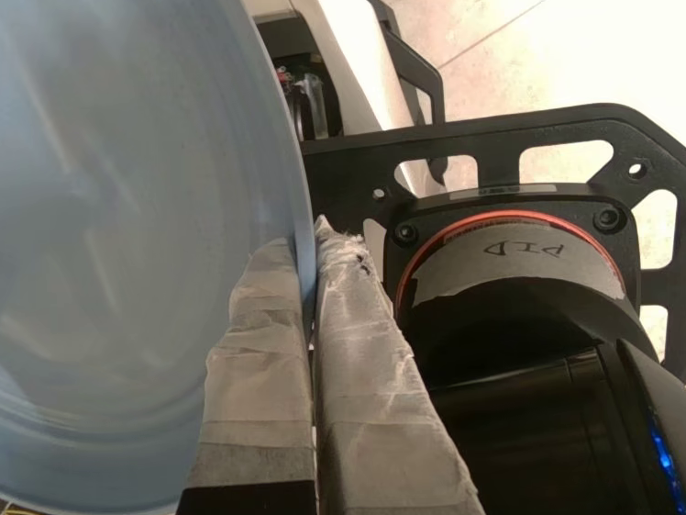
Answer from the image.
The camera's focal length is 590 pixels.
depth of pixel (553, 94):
1.027 metres
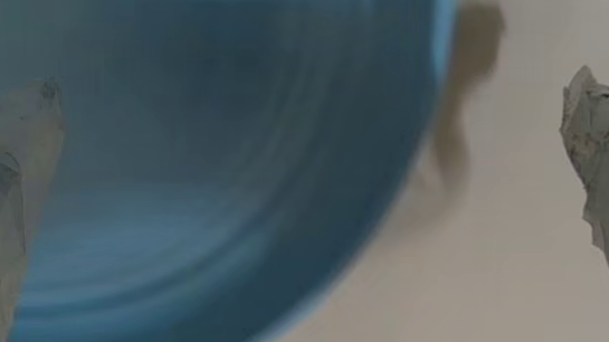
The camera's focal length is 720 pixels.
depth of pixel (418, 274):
0.168 metres
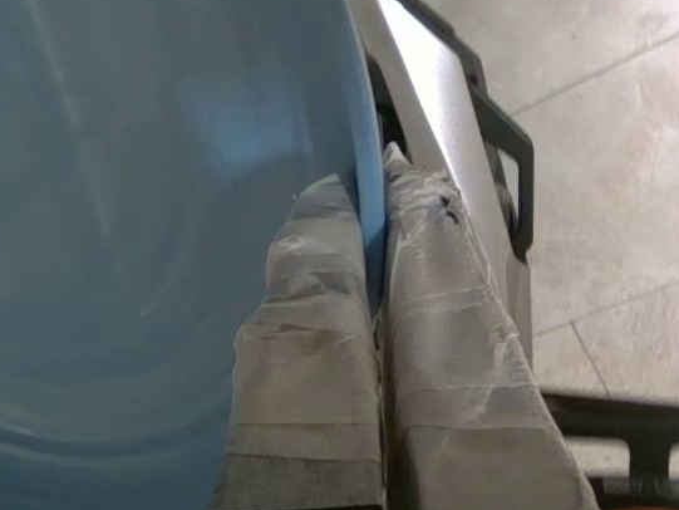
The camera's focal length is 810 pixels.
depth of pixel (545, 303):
1.280 metres
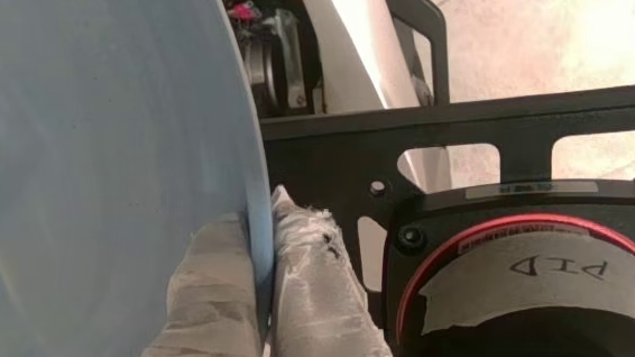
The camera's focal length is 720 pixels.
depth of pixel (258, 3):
0.826 metres
